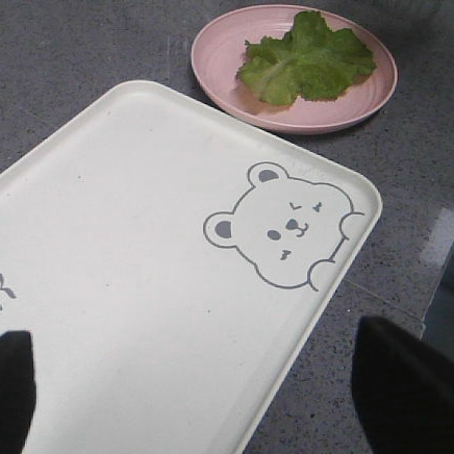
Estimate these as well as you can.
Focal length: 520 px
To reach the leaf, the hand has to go right.
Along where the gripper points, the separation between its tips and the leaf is 0.425 metres.
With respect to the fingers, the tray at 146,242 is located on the left.
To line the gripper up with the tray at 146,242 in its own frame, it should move 0.030 metres left and 0.081 metres down.
